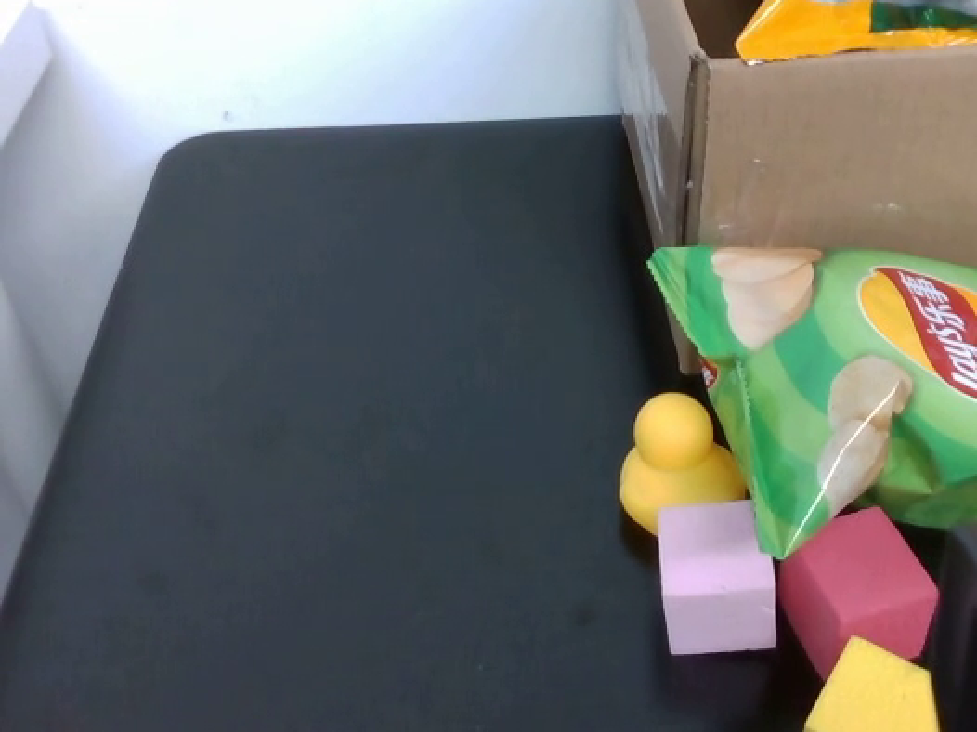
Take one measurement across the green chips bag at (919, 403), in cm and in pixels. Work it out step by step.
Real size ≈ 9.6 cm
Opposite edges: (915, 522), (925, 258)
Size in the image = √((925 - 915)² + (522 - 258)²) = 264 px
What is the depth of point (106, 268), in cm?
68.9
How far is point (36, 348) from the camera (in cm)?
69.8
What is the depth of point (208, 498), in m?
0.433
